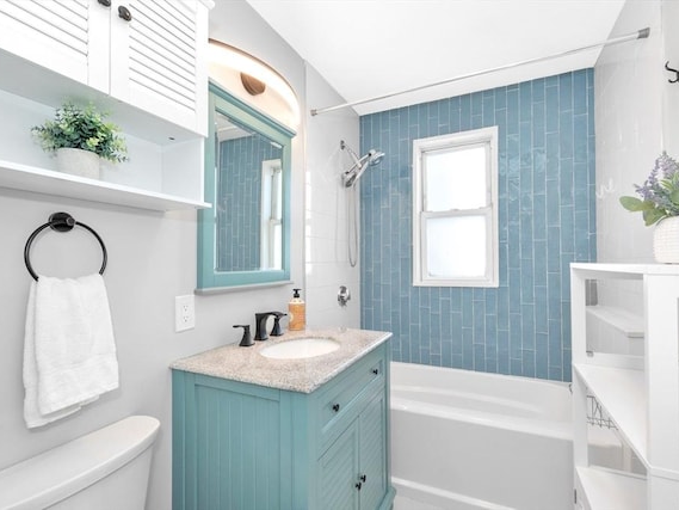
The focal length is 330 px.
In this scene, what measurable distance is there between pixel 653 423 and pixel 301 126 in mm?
2035

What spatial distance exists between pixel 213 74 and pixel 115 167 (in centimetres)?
68

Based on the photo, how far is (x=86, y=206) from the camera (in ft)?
3.33

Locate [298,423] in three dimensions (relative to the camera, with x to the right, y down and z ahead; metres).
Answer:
(-0.12, 0.51, 1.02)

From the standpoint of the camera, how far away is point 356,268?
9.33 ft

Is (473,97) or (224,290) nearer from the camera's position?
(224,290)

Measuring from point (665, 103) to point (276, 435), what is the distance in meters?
1.95

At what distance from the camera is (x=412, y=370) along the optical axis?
8.68 feet

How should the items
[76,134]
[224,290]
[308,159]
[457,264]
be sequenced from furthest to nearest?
[457,264], [308,159], [224,290], [76,134]

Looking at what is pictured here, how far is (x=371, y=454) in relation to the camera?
1.51m

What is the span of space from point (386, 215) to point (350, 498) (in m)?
2.05

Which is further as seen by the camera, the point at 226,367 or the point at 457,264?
the point at 457,264

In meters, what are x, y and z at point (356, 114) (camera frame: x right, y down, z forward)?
(0.15, -1.21, 2.87)

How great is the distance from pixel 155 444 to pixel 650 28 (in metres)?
2.66

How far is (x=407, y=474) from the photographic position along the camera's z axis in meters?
1.84

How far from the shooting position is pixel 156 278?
1.22m

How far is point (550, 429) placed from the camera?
61.8 inches

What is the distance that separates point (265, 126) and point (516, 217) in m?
1.87

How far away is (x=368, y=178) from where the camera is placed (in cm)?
292

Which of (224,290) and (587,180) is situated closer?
(224,290)

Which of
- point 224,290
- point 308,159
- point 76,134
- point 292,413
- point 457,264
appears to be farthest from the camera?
point 457,264

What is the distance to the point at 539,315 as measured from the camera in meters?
2.35

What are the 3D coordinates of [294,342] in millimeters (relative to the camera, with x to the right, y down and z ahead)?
(-217, 422, 1629)
